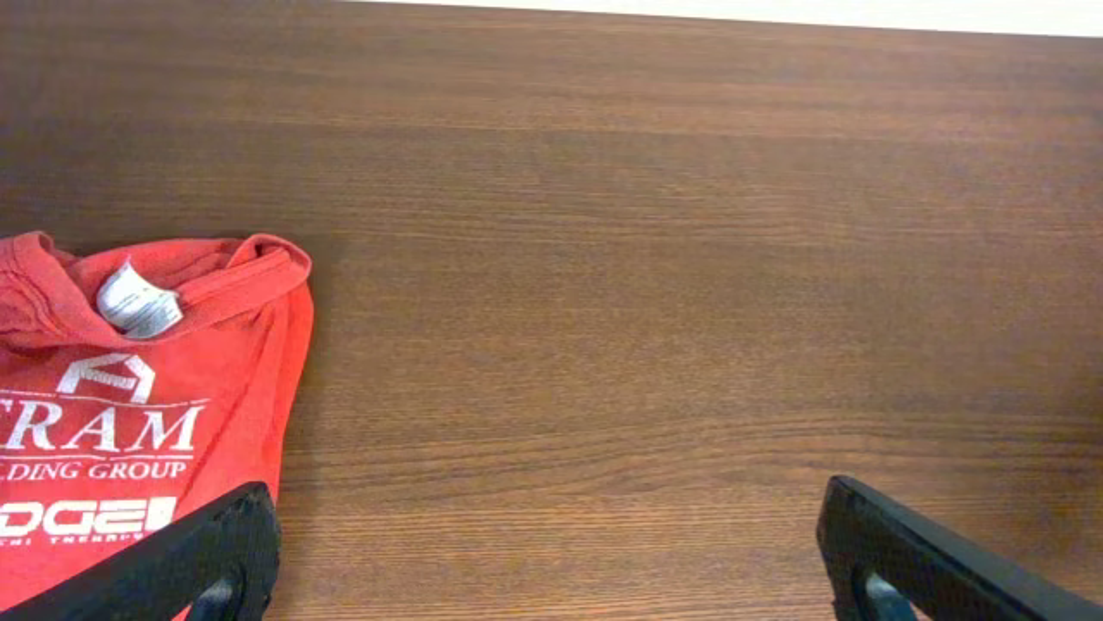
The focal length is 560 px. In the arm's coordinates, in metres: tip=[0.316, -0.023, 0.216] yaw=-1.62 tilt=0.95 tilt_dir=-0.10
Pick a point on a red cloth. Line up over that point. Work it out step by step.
Red cloth: pixel (143, 421)
Where the gripper would land: (513, 576)
Offset right in the picture ≈ -0.188 m
Offset up in the picture ≈ 0.064 m
Picture right, in the arm's axes = (cos(yaw), sin(yaw)) = (cos(-1.62), sin(-1.62)) = (-0.049, -0.999)
Picture up, in the arm's axes = (-sin(yaw), cos(yaw)) = (0.999, -0.049)
Move = offset right * picture right + offset up * picture up = -0.188 * (-0.049, -0.999) + 0.064 * (0.999, -0.049) = (0.073, 0.185) m
Goal = tip + move = (0.316, -0.023) + (0.073, 0.185) = (0.389, 0.162) m
Distance to move = sqrt(0.073^2 + 0.185^2) = 0.199 m
Lined up before the move (within 0.02 m)? 0.199 >= 0.02, so no
